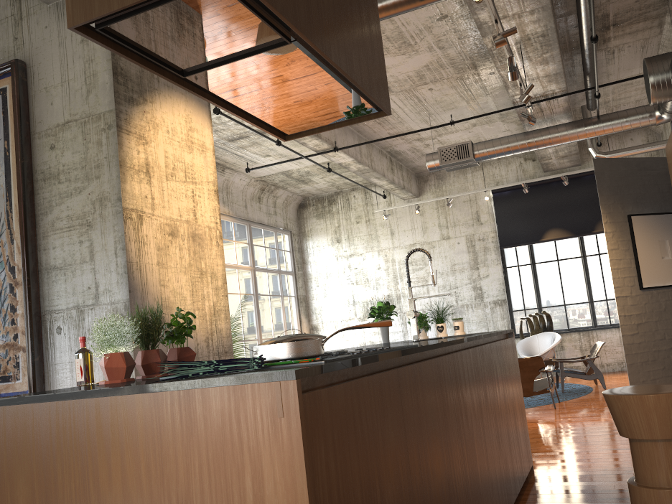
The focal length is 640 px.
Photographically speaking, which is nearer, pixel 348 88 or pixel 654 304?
pixel 348 88

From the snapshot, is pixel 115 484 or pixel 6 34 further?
pixel 6 34

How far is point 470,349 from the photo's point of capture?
3.86 meters

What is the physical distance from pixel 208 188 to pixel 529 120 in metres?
3.83

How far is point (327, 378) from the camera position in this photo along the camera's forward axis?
2019 millimetres

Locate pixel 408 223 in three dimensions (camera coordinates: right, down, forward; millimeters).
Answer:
(1817, -712, 16054)

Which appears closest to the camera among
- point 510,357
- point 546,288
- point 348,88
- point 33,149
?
point 348,88

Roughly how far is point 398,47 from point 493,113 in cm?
210

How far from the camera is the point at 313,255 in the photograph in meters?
17.0

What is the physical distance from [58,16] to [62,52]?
1.18 ft

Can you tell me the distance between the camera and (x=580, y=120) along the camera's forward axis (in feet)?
34.9

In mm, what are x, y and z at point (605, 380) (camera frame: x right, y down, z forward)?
(5205, 2489, 12248)

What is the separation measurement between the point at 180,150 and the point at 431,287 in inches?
407

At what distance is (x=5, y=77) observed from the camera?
597 centimetres

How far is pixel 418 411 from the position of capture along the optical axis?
268 cm

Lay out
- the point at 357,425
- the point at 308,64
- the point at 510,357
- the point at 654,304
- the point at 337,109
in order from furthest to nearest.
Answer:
1. the point at 654,304
2. the point at 510,357
3. the point at 337,109
4. the point at 308,64
5. the point at 357,425

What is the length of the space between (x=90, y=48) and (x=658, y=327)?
6753 millimetres

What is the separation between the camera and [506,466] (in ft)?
14.3

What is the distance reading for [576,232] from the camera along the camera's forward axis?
1443 cm

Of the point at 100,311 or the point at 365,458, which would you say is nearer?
the point at 365,458

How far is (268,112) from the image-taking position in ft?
10.8

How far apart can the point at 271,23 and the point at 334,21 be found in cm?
54

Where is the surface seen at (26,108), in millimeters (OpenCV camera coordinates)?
(-2839, -1312, 5854)
